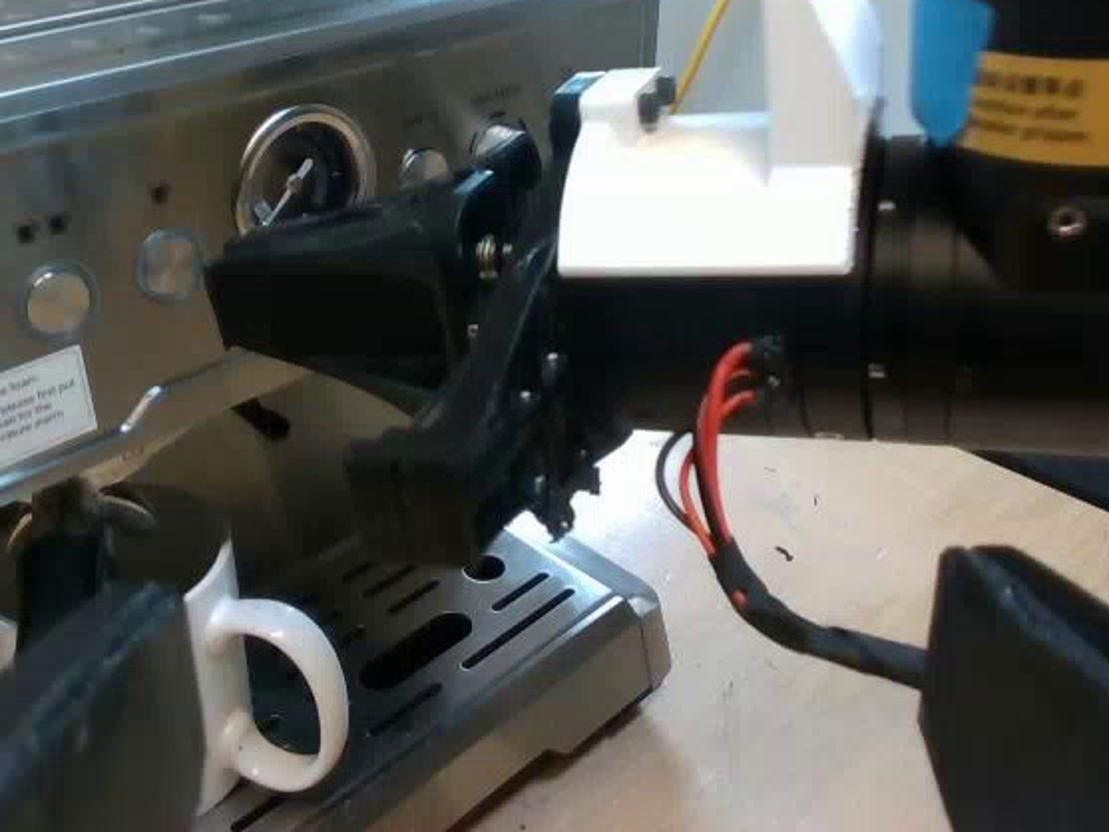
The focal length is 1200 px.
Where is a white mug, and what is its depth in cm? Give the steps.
Location: (188, 554)
Opposite edges: (186, 494), (288, 791)
Apparent span = √((288 − 186)² + (791 − 494)²) = 314 px
Actual span ≈ 10.7 cm
Depth = focal length × actual span ÷ apparent span = 1200 × 10.7 ÷ 314 = 40.9 cm
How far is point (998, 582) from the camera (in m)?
0.11
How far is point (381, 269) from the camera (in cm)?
23.1
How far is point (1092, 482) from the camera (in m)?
0.71
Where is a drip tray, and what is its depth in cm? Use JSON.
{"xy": [484, 667], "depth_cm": 48.2}
